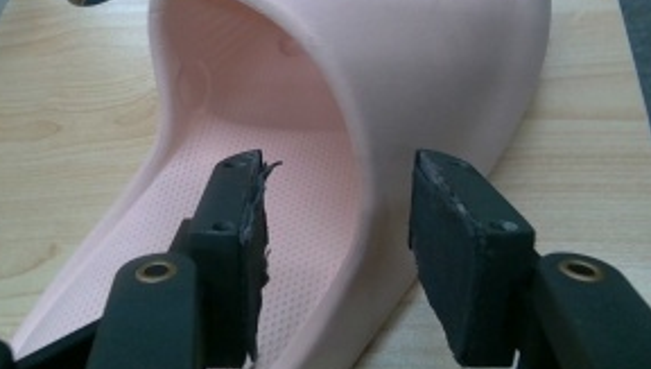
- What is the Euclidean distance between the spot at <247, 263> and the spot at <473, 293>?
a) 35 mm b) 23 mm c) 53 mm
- a)
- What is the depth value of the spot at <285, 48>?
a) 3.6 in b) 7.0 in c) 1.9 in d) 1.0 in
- b)
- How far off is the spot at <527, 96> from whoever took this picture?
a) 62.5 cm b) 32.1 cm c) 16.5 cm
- c)
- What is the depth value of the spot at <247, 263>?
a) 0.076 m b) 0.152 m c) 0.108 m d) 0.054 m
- a)
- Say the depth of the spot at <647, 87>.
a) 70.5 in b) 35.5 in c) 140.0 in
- b)
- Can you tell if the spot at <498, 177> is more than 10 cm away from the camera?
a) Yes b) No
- a)
